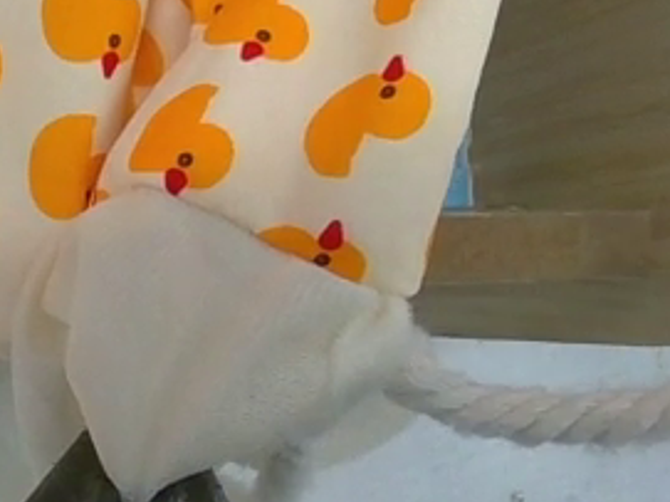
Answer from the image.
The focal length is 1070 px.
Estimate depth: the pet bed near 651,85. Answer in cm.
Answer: Estimated at 20.8 centimeters.
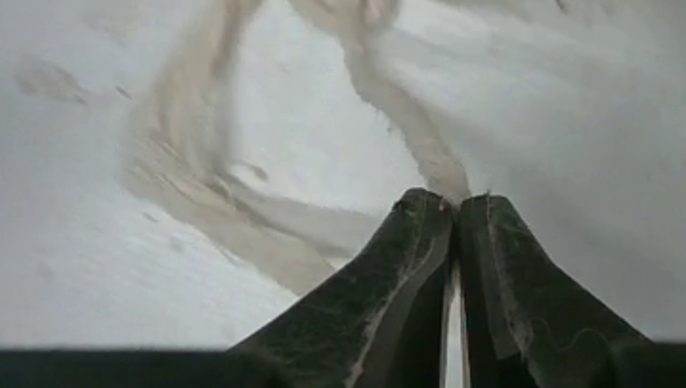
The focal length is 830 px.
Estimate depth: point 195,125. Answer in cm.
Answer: Estimated at 24.2 centimeters.
